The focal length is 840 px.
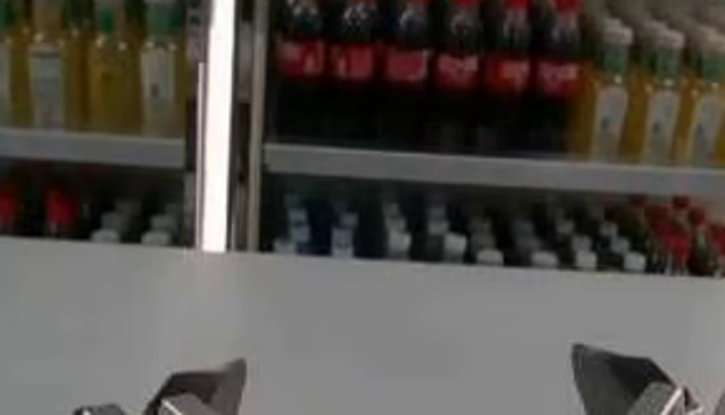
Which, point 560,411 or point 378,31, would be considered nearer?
point 560,411

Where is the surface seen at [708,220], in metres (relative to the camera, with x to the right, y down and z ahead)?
(0.567, 0.021, 1.344)

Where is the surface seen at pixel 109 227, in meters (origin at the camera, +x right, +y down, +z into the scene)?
(-0.368, 0.029, 1.230)

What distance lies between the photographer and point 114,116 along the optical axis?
1143mm

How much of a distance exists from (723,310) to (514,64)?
0.597 m

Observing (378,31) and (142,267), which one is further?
(378,31)

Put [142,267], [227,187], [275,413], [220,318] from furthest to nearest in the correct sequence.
[227,187] → [142,267] → [220,318] → [275,413]

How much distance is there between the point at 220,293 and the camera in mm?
565

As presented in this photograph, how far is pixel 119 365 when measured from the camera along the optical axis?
0.474 m

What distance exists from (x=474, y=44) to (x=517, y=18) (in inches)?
2.61

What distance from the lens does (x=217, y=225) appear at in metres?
1.070

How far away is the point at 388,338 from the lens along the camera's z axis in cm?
52.4

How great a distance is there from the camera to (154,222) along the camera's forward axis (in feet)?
4.109

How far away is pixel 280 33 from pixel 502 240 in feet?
1.601

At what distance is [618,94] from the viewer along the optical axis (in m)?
1.143

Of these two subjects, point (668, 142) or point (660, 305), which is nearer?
point (660, 305)

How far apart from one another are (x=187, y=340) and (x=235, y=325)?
0.108 feet

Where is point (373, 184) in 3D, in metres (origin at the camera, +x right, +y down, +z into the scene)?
(0.020, -0.038, 1.397)

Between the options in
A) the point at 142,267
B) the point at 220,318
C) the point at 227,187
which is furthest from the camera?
the point at 227,187

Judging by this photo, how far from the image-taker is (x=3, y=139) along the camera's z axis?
3.664 feet

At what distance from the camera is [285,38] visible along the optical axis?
110.6cm

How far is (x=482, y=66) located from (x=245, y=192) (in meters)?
0.365

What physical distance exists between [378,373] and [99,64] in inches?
30.88
